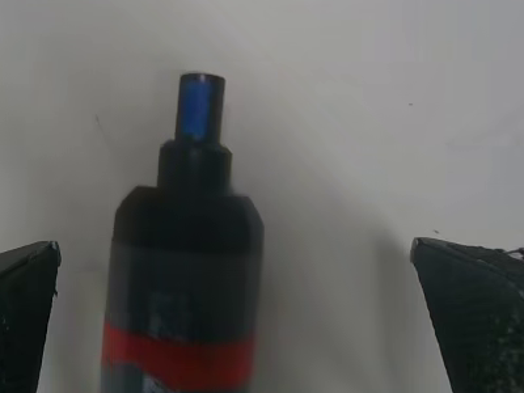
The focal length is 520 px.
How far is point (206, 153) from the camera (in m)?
0.108
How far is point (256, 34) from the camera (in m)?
0.124
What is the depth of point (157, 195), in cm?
10.7
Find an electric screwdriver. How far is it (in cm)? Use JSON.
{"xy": [181, 328], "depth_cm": 10.1}
